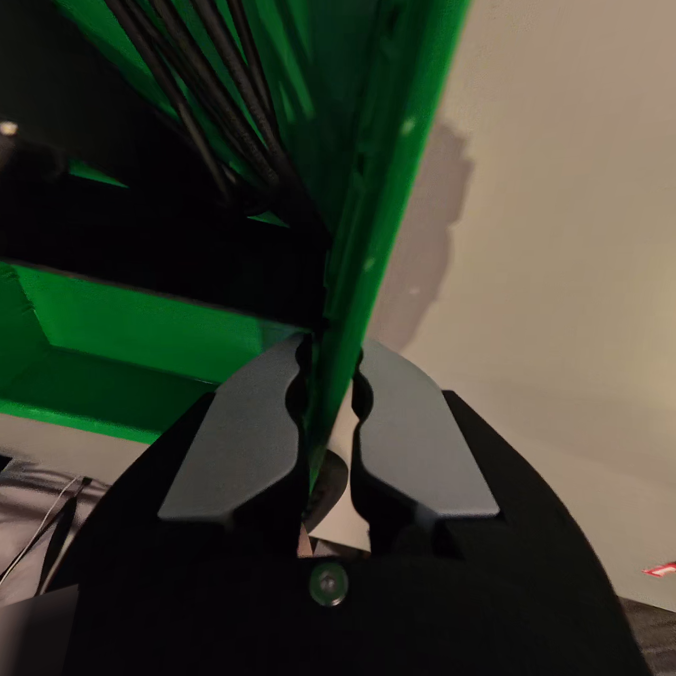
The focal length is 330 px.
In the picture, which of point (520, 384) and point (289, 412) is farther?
point (520, 384)

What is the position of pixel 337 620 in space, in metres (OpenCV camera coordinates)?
(0.000, 0.040, 0.044)

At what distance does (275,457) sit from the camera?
74 millimetres

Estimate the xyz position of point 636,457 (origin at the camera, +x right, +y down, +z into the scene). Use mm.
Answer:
(223, 90, 243)

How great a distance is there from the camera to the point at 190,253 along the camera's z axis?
0.405ft

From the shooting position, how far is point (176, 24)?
0.095 m

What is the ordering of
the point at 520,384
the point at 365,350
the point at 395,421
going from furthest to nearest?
the point at 520,384, the point at 365,350, the point at 395,421

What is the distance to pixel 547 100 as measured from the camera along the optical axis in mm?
128

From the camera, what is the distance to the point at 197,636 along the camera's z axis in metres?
0.042

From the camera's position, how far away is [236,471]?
0.070 meters

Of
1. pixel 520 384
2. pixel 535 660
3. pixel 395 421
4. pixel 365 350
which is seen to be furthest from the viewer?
pixel 520 384

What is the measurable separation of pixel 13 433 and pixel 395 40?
1.462 feet

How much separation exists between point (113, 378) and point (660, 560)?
0.548m

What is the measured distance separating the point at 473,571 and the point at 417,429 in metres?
0.035

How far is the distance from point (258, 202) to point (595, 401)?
23.8 centimetres

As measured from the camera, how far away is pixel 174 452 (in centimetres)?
7.5

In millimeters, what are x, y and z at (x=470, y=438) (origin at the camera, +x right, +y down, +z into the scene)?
(33, 25, 80)

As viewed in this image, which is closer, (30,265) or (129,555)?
(129,555)

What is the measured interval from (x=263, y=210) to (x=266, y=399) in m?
0.090

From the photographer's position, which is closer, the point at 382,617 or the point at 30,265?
the point at 382,617

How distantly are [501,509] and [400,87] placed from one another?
0.280 ft

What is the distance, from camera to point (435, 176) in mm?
146

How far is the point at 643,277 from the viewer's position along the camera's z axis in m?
0.163
